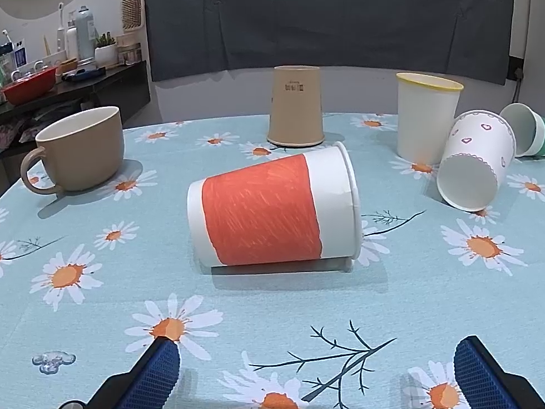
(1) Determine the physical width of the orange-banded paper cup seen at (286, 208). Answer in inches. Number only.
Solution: 2.2
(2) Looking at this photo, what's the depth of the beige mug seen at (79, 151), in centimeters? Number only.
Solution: 26.3
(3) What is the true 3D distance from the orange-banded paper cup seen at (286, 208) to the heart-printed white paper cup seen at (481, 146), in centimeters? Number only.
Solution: 18.3
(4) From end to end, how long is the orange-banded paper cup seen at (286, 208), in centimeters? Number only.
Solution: 9.2
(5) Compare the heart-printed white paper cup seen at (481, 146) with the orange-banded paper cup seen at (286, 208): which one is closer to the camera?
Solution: orange-banded paper cup
